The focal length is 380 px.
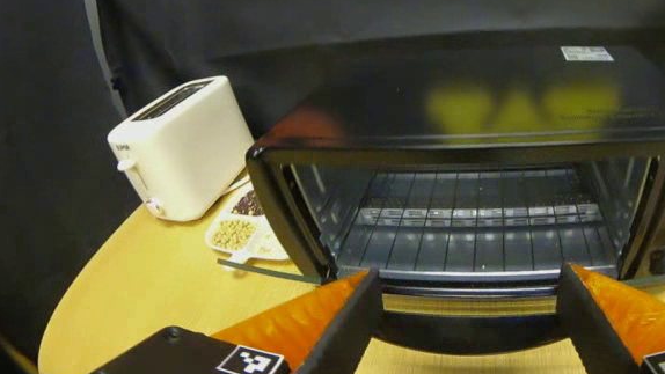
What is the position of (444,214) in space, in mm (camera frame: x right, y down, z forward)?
(106, 32, 348)

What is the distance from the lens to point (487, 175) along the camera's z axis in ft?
1.217

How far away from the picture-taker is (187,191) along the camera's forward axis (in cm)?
49.9

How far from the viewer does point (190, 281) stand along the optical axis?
435 millimetres

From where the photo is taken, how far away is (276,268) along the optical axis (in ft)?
1.377

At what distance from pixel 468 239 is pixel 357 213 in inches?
4.66

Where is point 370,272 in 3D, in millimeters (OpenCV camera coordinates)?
(14, 43, 162)

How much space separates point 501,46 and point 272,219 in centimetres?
42.4

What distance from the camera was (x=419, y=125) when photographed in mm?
220

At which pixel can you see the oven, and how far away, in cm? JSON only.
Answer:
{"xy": [480, 196], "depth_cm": 35.2}

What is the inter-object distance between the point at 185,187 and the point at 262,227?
0.434 ft

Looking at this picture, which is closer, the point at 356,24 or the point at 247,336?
the point at 247,336

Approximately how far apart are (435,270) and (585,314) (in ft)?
0.683

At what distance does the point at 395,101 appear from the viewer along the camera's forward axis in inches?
10.28

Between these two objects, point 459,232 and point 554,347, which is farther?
point 459,232

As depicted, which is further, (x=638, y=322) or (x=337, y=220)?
(x=337, y=220)

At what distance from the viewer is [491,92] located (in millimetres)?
235

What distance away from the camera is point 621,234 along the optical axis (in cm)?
21.8
